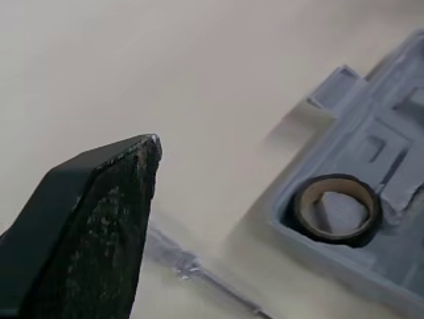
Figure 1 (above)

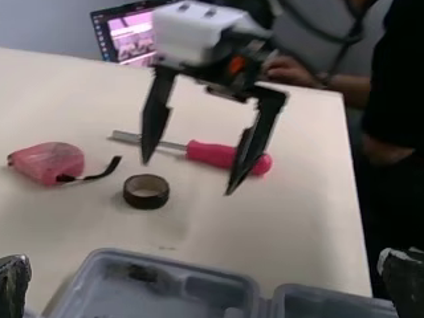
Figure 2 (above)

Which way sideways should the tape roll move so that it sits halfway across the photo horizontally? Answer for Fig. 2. right
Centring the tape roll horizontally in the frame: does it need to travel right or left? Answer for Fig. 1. left
